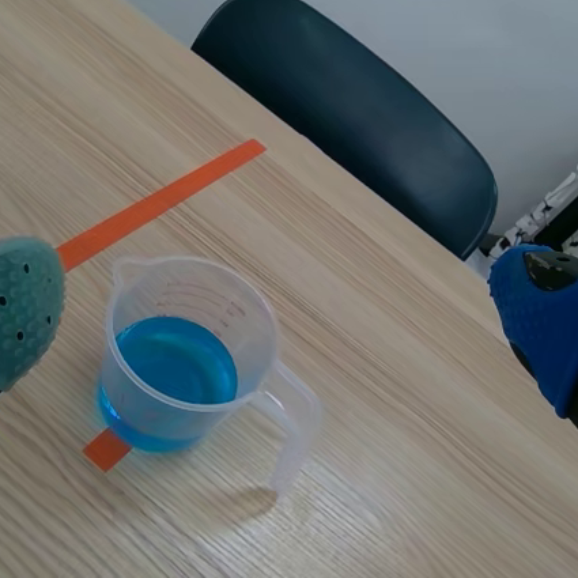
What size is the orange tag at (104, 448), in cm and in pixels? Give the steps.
Physical span ≈ 1.9 cm
Edges: (94, 438), (117, 461)
Span in pixels = √((117 - 94)² + (461 - 438)²) = 33 px
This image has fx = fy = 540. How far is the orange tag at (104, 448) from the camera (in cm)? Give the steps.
Depth = focal length × physical span / span in pixels = 540 × 1.9 / 33 = 31.1 cm
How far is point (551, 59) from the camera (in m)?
1.412
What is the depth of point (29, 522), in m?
0.262
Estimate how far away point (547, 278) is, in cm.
9.8
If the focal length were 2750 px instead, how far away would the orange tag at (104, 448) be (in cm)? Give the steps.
Depth = focal length × physical span / span in pixels = 2750 × 1.9 / 33 = 158.3 cm
